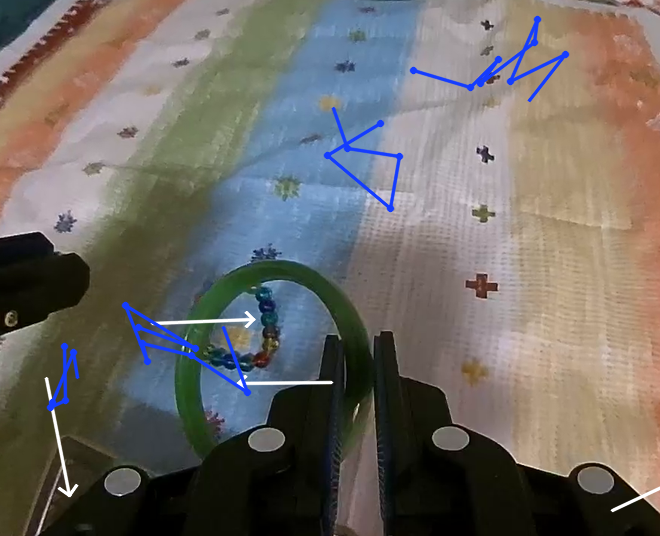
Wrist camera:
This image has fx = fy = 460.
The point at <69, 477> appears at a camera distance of 18.0 cm.
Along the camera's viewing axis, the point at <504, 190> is 31.4 cm out.
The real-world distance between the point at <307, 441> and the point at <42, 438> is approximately 24.8 cm.
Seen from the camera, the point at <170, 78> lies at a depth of 44.8 cm.
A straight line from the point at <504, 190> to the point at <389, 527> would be 28.9 cm long.
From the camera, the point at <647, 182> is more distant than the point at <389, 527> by 23.8 cm.
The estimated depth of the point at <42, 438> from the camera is 23.7 cm.
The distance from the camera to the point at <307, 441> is 8.2 cm.
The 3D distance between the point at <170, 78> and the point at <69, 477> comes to 40.5 cm.
